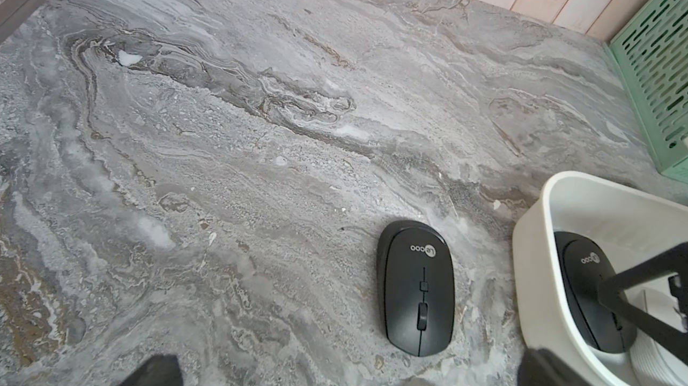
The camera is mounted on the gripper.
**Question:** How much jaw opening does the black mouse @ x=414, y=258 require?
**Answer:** 5.7 cm

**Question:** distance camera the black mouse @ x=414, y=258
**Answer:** 26.9 cm

